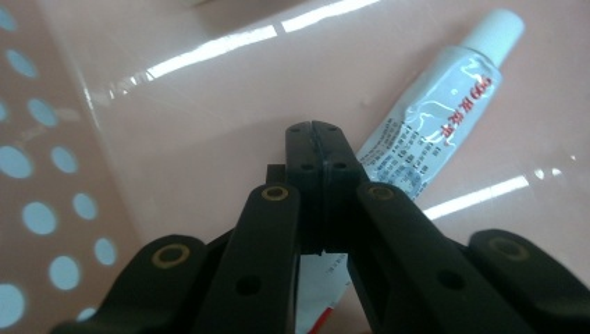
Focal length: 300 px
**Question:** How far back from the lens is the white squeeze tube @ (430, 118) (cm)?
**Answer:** 9.9

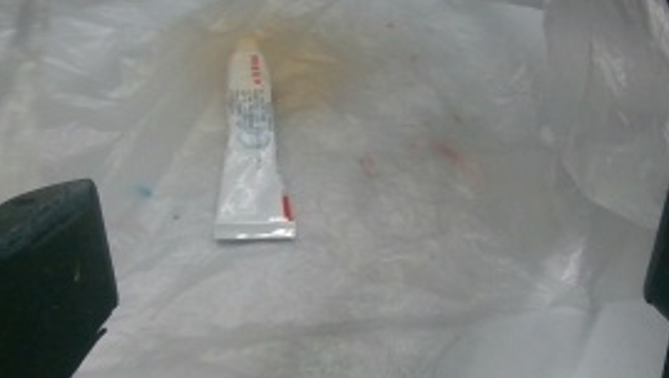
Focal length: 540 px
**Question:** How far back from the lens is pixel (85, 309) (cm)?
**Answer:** 7.7

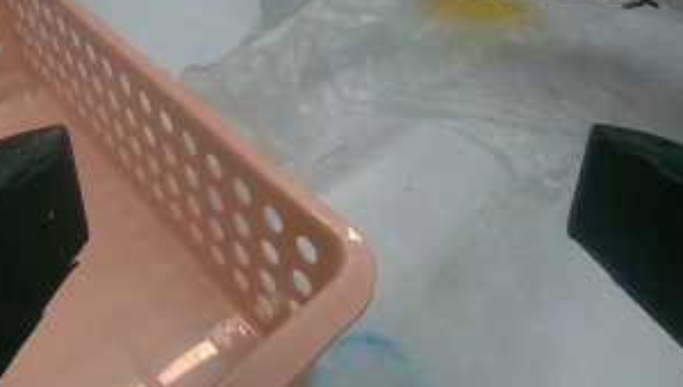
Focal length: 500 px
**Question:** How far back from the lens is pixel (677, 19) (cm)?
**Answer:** 42.9

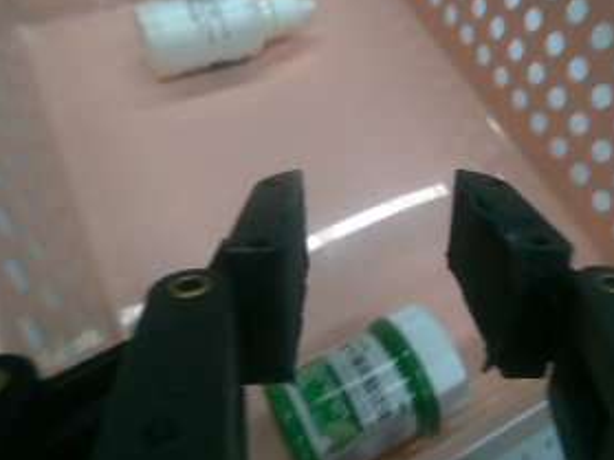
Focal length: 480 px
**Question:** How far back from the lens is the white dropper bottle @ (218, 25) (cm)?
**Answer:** 21.7

